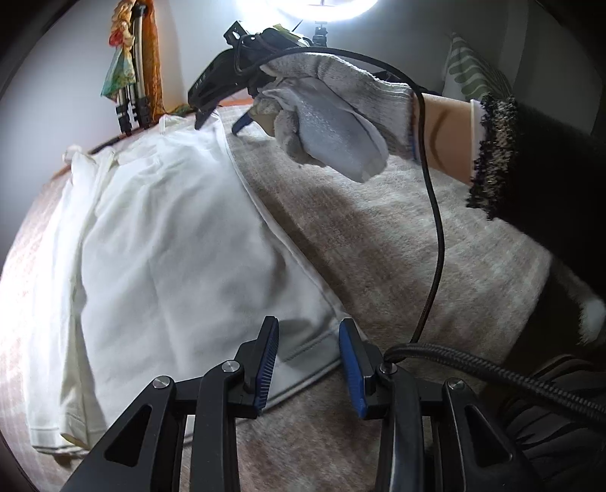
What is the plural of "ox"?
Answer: Oxen
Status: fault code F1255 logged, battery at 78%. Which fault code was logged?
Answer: F1255
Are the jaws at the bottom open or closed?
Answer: Open
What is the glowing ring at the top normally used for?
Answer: Lighting
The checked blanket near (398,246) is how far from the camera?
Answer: about 18.0 centimeters
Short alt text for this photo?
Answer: White garment on a bed, handled by grippers
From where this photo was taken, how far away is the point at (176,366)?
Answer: about 10.6 centimeters
